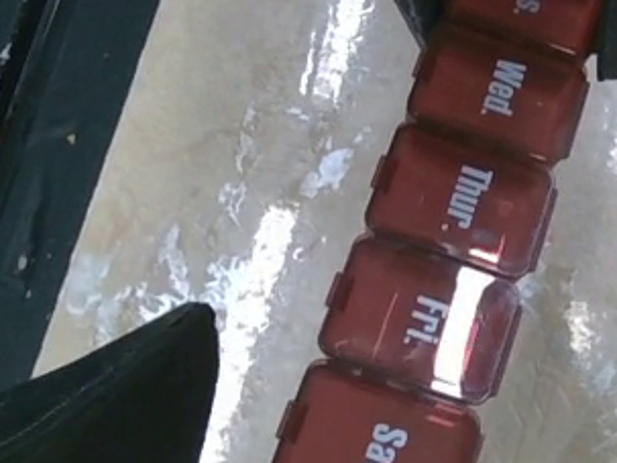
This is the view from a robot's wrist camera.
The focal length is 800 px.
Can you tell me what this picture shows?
A red pill organizer with lids labelled by day lies on a shiny, pale, scuffed surface, with dark gripper parts at the edges of the view.
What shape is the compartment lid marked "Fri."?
It is roughly rectangular with rounded corners.
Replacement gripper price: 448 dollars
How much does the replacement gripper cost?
448 dollars
what is distance of the surface at column 442, row 351 to the camera
(Unit: mm) Number only.
167
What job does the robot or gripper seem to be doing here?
Handling a weekly pill organizer
Is the spot at column 461, row 202 in excess of 400 millimetres from the lens? (yes/no)
No
How far into the scene is the surface at column 544, row 135, counting from the camera? (Unit: mm) Number only.
180
